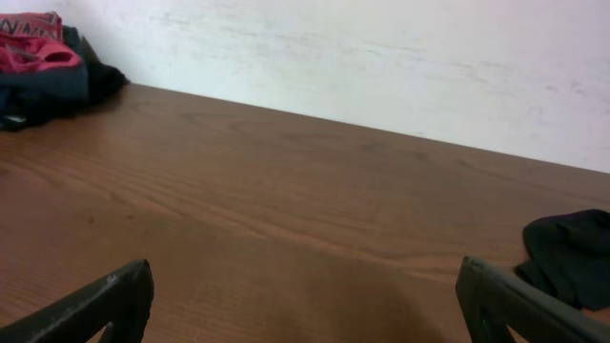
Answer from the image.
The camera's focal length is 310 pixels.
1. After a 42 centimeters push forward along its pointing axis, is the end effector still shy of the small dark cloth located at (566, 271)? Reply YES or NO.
NO
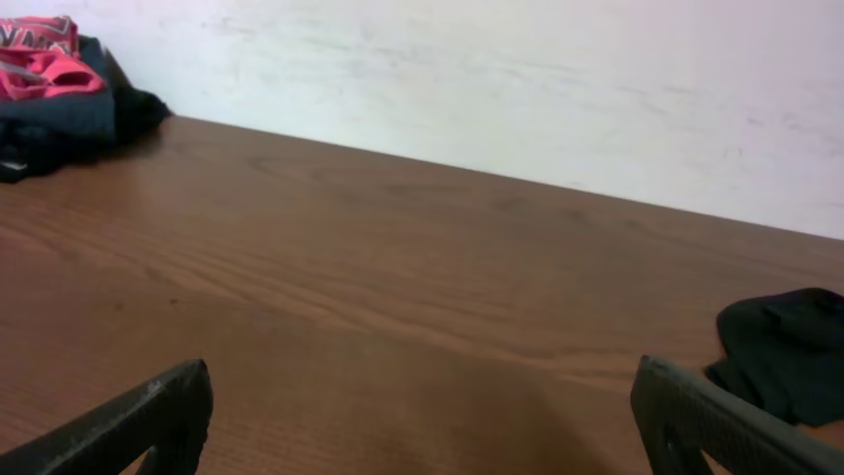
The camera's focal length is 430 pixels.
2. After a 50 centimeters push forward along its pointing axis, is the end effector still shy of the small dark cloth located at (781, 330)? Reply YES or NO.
NO
